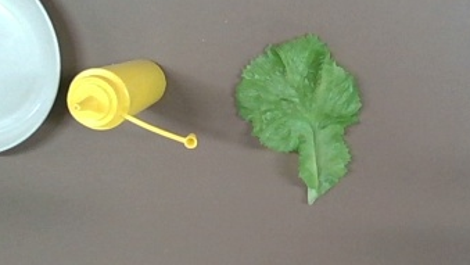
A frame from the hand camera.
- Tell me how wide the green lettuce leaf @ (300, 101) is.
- About 14.0 cm across.
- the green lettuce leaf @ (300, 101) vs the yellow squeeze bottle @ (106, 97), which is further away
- My answer is the green lettuce leaf.
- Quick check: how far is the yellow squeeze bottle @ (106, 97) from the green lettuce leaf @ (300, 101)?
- I get 19.8 cm.
